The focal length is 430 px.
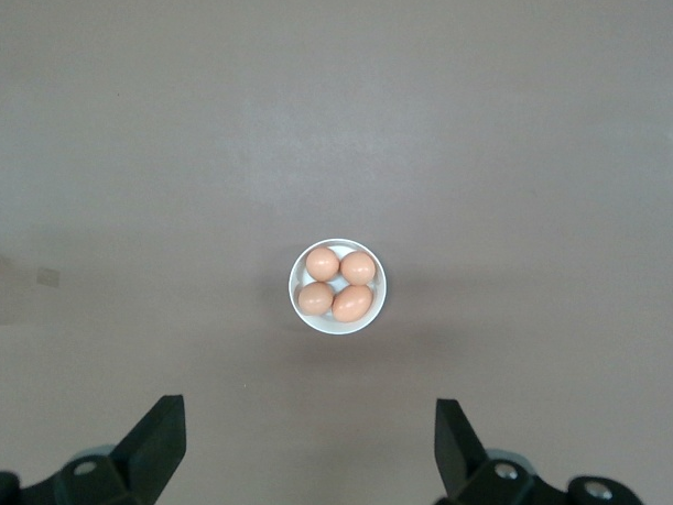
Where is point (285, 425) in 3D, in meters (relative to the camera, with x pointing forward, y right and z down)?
(0.587, -0.070, 0.239)

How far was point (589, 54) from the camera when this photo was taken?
52.9cm

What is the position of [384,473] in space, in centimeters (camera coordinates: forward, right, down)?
(59.1, 6.8, 30.9)

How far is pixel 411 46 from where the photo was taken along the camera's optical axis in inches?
20.98

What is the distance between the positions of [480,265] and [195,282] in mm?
379

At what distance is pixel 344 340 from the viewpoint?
57.3cm

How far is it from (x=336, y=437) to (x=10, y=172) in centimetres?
56.2

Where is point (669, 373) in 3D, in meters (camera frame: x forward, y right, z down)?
(0.564, 0.449, 0.164)

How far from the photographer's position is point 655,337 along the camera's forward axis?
22.08 inches

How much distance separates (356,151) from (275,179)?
11.0 centimetres

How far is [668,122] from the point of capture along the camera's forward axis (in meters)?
0.54

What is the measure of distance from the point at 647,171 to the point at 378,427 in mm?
491

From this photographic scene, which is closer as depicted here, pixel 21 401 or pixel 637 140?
pixel 637 140

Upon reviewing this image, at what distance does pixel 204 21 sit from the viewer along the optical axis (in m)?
0.54

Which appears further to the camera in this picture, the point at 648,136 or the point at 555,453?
the point at 555,453

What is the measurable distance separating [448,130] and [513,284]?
0.720 ft

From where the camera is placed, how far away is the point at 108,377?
586 millimetres

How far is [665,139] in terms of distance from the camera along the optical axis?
53.7cm

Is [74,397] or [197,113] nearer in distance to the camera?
[197,113]

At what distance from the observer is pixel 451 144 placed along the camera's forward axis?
54.4cm

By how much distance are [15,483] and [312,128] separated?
48.8cm
